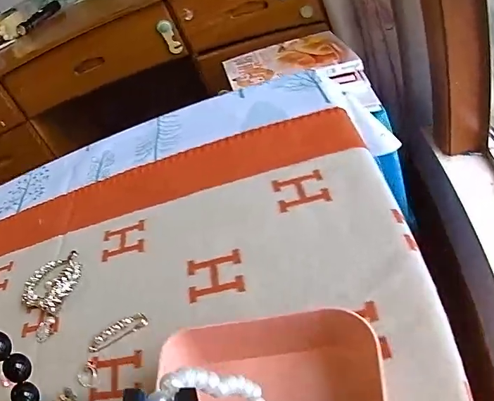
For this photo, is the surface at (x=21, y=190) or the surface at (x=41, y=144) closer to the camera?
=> the surface at (x=21, y=190)
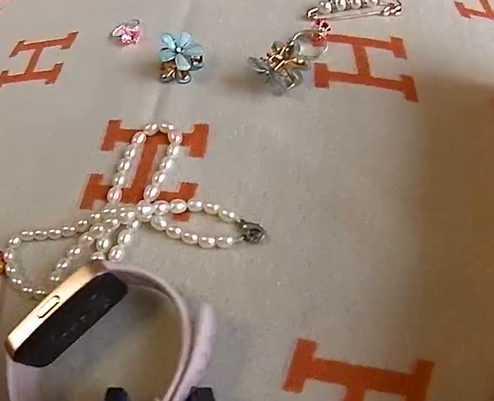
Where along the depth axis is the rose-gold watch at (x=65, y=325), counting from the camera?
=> 0.120 meters
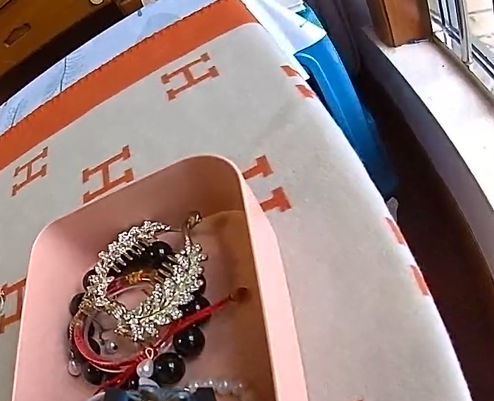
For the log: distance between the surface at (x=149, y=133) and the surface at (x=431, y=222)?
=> 0.739 meters
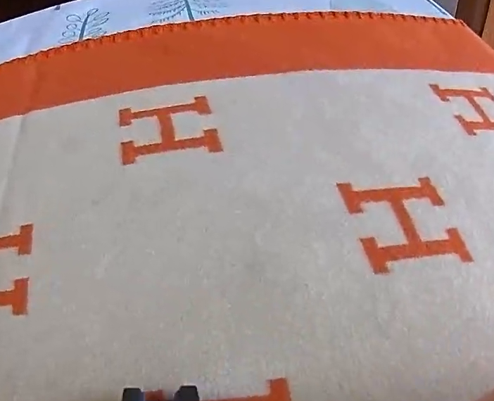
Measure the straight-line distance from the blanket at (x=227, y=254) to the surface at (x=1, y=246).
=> 0.096 meters
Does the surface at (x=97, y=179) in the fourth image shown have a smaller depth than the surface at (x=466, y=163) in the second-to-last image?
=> yes
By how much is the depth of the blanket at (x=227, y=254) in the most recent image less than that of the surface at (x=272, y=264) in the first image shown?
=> 0.175 meters
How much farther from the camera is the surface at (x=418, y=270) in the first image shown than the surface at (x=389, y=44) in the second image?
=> 0.097 meters
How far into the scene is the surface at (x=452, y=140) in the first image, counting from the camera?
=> 0.847 meters
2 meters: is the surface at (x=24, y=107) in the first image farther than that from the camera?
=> no
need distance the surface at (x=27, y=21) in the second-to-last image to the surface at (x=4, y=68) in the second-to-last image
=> 0.156 meters
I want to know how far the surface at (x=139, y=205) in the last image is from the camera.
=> 0.171 meters
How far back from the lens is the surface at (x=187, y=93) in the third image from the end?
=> 0.184 meters
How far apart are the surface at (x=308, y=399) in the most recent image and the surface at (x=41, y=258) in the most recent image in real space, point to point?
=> 0.113 meters
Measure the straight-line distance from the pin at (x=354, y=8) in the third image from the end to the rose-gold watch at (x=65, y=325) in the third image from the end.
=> 0.202 meters
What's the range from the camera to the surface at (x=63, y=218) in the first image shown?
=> 0.465 meters
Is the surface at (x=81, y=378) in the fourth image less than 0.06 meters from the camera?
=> no
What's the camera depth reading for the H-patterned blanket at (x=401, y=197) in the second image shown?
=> 0.150 meters
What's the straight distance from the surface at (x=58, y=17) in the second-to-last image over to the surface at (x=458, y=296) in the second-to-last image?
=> 1.068 meters
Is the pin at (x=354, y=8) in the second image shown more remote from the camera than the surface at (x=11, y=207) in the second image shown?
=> yes
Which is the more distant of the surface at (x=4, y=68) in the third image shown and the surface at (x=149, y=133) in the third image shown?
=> the surface at (x=4, y=68) in the third image shown
